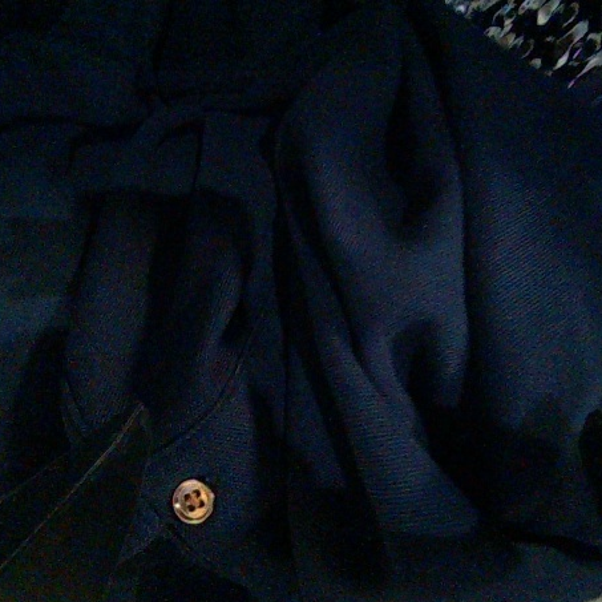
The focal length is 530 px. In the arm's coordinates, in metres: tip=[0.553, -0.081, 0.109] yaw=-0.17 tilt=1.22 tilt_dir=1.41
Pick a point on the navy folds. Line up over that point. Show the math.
Navy folds: pixel (419, 294)
Spot straight below the gripper: (363, 438)
Offset right in the picture: about 0.012 m
Offset up in the picture: about 0.026 m
Picture right, in the arm's axes = (cos(yaw), sin(yaw)) = (cos(-0.17), sin(-0.17)) = (0.986, -0.169)
Picture up, in the arm's axes = (-sin(yaw), cos(yaw)) = (0.169, 0.986)
Move = offset right * picture right + offset up * picture up = 0.012 * (0.986, -0.169) + 0.026 * (0.169, 0.986) = (0.016, 0.024) m
New position = tip + move = (0.553, -0.081) + (0.016, 0.024) = (0.569, -0.057) m
Length of the move = sqrt(0.016^2 + 0.024^2) = 0.029 m
Lined up to begin with (within 0.02 m)? 0.029 >= 0.02, so no
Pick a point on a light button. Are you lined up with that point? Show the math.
Light button: pixel (194, 500)
Spot straight below the gripper: (363, 438)
Offset right in the picture: about -0.035 m
Offset up in the picture: about -0.007 m
Picture right, in the arm's axes = (cos(yaw), sin(yaw)) = (cos(-0.17), sin(-0.17)) = (0.986, -0.169)
Picture up, in the arm's axes = (-sin(yaw), cos(yaw)) = (0.169, 0.986)
Move = offset right * picture right + offset up * picture up = -0.035 * (0.986, -0.169) + (-0.007) * (0.169, 0.986) = (-0.036, -0.001) m
New position = tip + move = (0.553, -0.081) + (-0.036, -0.001) = (0.517, -0.082) m
Length of the move = sqrt((-0.036)^2 + (-0.001)^2) = 0.036 m
Lined up (within 0.02 m)? 0.036 >= 0.02, so no
